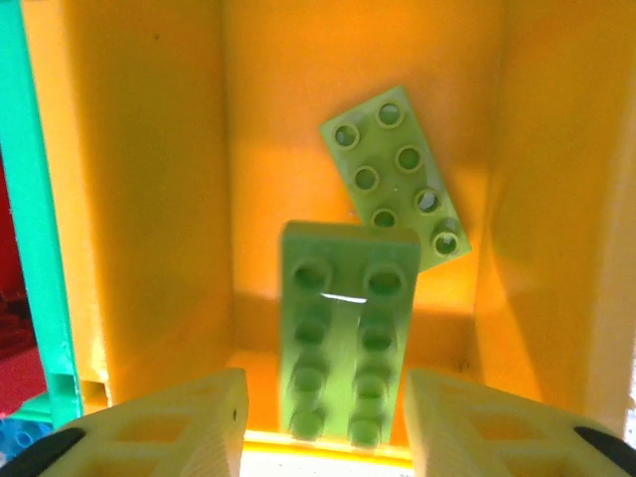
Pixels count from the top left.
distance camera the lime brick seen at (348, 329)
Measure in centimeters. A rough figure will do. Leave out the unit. 10
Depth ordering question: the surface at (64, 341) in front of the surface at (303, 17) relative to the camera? yes
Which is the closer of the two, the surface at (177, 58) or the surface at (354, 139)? surface at (177, 58)
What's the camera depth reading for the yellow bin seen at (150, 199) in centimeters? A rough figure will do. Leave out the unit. 10
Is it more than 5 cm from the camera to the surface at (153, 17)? yes
